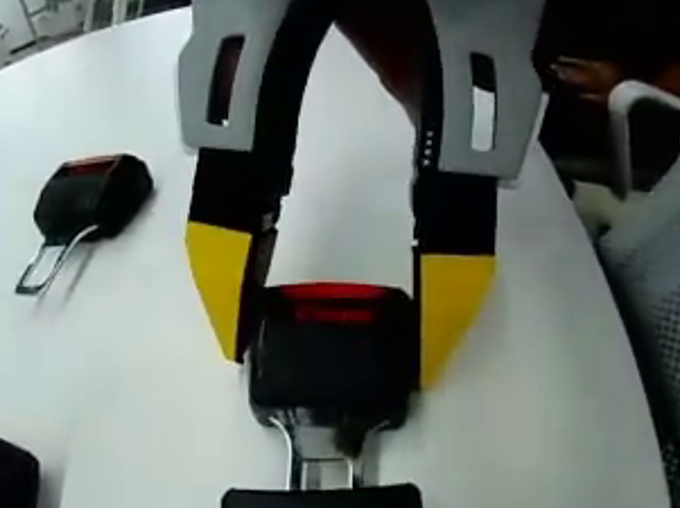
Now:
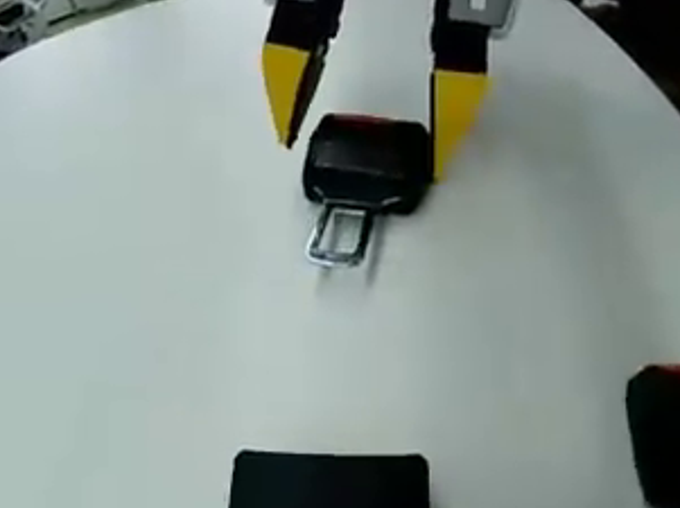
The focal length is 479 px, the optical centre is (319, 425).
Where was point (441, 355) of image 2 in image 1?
[95, 364]
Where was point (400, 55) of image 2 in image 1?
hidden
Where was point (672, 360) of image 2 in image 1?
hidden
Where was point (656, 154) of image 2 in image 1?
hidden
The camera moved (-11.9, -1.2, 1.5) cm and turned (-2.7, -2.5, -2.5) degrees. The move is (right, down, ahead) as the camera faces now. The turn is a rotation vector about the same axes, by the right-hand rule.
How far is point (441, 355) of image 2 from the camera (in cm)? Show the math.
Match in image 1: (95, 364)
Lens distortion: too large to triangulate
Depth by eye ≈ 15.7 cm
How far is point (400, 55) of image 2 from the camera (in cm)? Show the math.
Match in image 1: hidden, so can't triangulate
Depth by eye ≈ 24.5 cm
